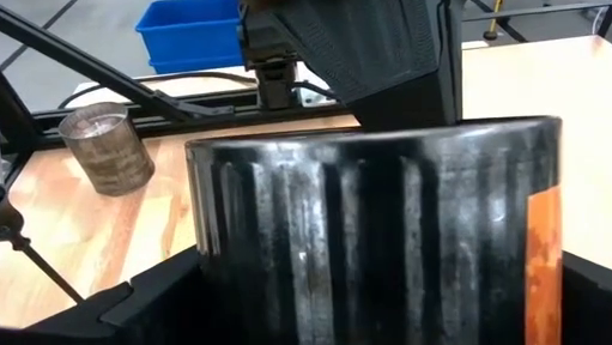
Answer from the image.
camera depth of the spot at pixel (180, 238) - 0.432 m
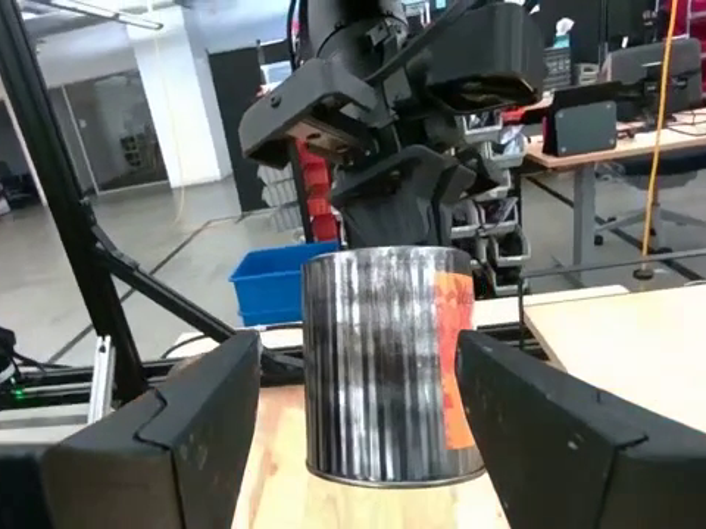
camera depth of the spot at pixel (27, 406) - 0.696 m
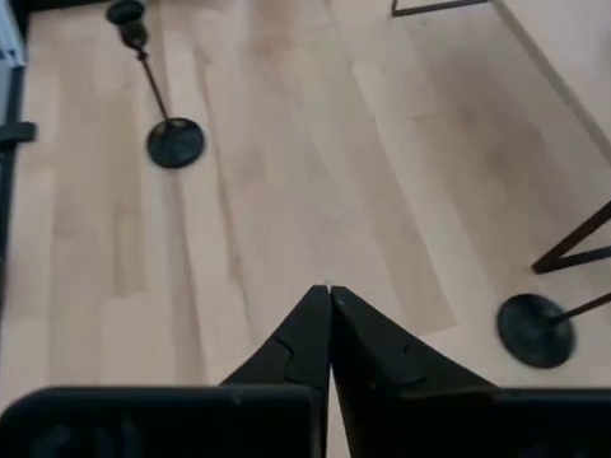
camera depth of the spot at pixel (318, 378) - 0.060 m
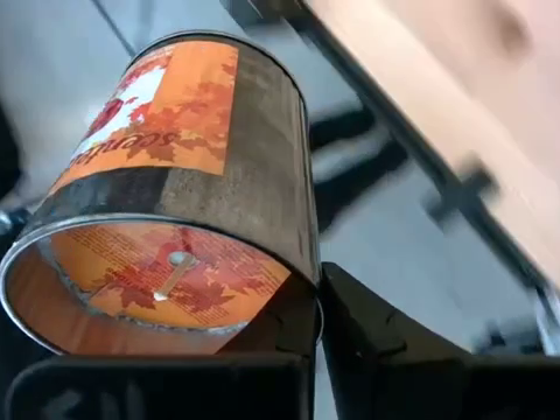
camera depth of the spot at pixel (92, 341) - 0.117 m
